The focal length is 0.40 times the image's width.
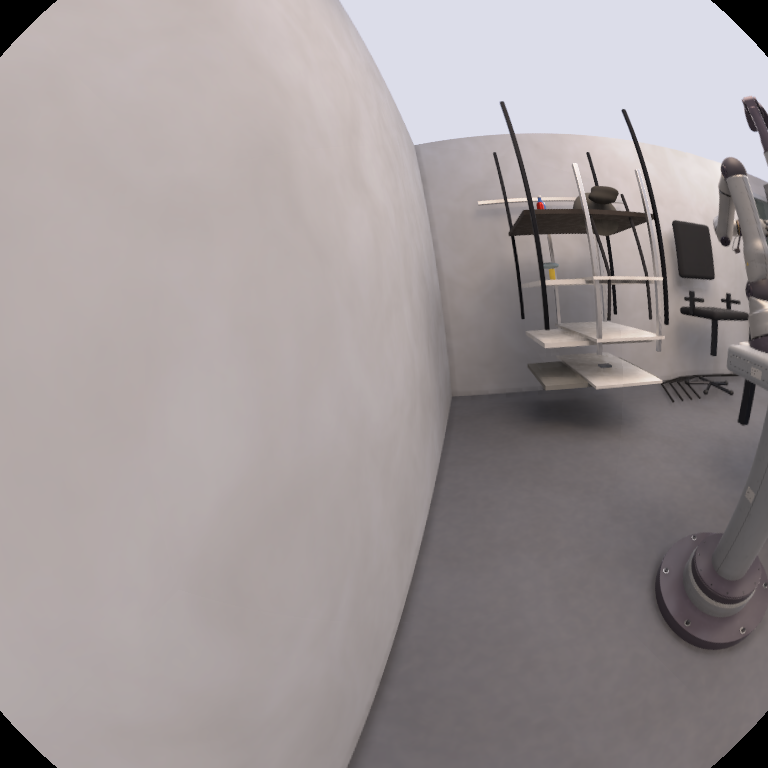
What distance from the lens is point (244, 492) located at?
296 millimetres

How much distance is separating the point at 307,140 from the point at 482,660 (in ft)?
4.502

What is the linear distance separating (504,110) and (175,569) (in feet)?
7.417

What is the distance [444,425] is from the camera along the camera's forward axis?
7.208 feet

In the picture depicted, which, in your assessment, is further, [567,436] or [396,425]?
[567,436]

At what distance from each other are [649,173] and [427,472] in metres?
3.633

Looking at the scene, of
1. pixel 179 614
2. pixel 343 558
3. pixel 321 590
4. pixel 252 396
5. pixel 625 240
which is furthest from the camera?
pixel 625 240

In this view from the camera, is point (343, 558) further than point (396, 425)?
No

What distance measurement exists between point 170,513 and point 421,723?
856 millimetres

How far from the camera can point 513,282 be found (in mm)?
2528

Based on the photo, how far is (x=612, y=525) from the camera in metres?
0.955

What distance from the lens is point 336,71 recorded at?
0.575 m

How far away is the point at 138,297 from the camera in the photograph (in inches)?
7.30

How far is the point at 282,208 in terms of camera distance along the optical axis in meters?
0.389

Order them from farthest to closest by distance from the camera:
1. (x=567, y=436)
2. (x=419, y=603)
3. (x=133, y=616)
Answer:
(x=567, y=436) > (x=419, y=603) > (x=133, y=616)

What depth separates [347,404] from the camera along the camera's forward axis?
1.917 ft

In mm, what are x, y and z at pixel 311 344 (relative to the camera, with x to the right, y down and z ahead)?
(-114, -62, 467)

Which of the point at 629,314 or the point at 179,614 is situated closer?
the point at 179,614

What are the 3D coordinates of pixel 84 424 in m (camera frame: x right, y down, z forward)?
(-0.209, 0.028, 0.137)

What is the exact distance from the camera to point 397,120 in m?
1.568

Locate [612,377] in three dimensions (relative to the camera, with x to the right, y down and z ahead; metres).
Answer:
(1.480, -0.042, 1.583)

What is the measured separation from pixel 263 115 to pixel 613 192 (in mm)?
1990

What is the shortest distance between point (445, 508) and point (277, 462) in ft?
3.999
